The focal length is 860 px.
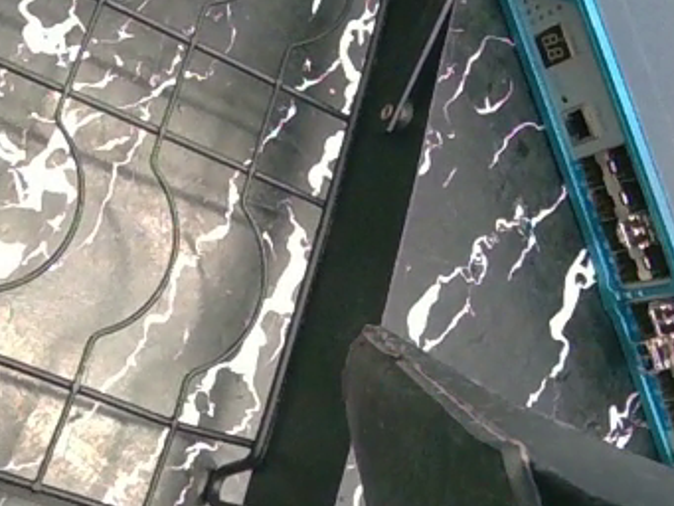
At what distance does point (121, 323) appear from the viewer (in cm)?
29.0

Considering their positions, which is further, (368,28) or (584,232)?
(584,232)

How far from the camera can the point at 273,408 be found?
0.287m

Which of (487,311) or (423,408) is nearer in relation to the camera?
(423,408)

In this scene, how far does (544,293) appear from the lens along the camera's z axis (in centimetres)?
39.6

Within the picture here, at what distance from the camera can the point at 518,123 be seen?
16.02 inches

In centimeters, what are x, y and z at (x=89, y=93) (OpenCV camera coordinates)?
(-8.9, -5.8, 29.9)

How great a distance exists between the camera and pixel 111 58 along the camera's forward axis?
1.004 ft

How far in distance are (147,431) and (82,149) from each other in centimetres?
10.2

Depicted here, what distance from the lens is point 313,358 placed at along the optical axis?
0.285 metres

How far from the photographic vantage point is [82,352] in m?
0.282

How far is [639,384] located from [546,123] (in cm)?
12.2

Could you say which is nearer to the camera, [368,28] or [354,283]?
[354,283]

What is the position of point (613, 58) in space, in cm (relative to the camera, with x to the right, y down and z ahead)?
(10.9, -8.0, 38.1)

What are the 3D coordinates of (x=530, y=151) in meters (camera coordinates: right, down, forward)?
(0.083, -0.045, 0.408)

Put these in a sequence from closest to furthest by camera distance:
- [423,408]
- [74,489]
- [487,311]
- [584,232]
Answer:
[423,408], [74,489], [487,311], [584,232]

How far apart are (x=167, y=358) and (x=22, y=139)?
0.092m

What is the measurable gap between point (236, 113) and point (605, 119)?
16.0 centimetres

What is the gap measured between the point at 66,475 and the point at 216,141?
134mm

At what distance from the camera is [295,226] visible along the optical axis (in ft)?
1.102

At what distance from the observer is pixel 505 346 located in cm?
38.0

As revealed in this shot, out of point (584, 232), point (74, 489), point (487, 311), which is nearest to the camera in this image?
point (74, 489)

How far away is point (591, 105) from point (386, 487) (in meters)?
0.298
